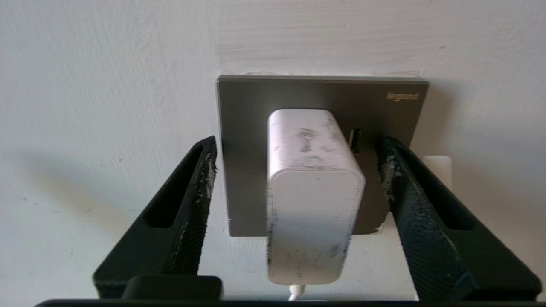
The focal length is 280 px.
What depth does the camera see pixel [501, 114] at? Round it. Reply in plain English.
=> The depth is 12 centimeters.
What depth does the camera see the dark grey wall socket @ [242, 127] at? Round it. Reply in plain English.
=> The depth is 12 centimeters.
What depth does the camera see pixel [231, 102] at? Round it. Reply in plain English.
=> The depth is 11 centimeters.
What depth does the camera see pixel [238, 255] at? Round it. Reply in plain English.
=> The depth is 17 centimeters.
